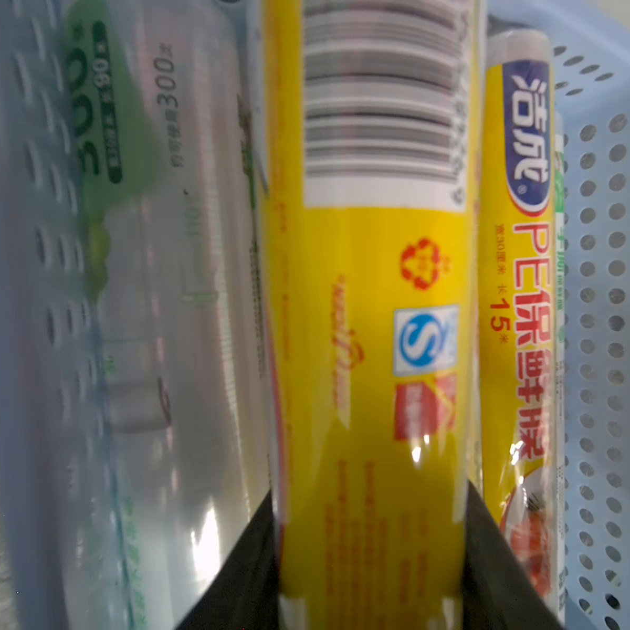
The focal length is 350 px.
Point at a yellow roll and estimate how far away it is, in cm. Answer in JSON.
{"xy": [366, 328], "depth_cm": 5.5}
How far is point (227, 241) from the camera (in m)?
0.108
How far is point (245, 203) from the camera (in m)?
0.112
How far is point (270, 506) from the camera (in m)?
0.081
